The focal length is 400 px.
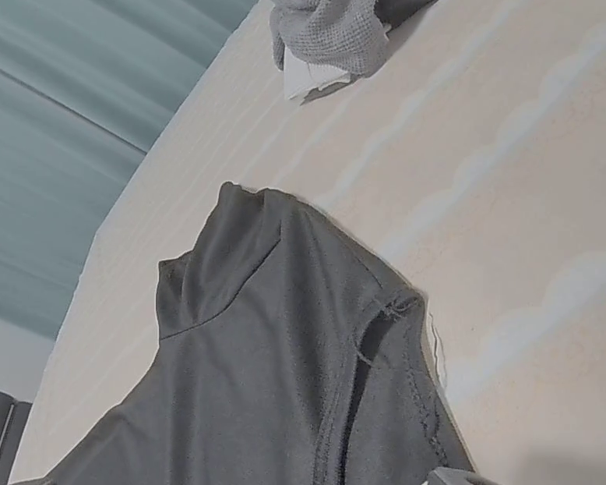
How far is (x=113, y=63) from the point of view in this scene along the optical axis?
4.643ft

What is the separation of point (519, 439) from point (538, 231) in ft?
0.25

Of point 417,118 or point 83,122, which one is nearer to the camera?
point 417,118

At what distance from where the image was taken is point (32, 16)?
121.3 centimetres

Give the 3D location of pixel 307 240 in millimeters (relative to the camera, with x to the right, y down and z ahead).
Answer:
(3, -1, 254)

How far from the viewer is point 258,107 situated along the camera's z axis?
0.50 m

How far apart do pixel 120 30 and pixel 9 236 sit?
1.30m

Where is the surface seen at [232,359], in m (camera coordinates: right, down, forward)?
(-0.046, 0.078, 0.258)

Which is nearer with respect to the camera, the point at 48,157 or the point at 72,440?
the point at 72,440

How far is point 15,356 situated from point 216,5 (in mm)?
2338

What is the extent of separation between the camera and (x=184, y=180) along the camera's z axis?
652 millimetres

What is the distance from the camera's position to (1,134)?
1.49 meters

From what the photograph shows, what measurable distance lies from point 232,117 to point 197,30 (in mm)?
1049

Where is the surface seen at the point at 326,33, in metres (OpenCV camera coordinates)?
(0.021, -0.156, 0.289)

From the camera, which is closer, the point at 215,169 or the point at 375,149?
the point at 375,149

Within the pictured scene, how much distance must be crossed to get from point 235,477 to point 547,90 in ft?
0.82

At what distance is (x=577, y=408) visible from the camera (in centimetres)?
10.7

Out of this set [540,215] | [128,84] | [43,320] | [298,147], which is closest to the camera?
[540,215]

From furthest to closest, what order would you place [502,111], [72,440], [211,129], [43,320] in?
[43,320]
[211,129]
[72,440]
[502,111]

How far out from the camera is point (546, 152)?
0.525 ft

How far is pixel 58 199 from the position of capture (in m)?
1.77

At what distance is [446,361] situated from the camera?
0.495 ft

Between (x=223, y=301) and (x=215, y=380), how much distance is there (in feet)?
0.23
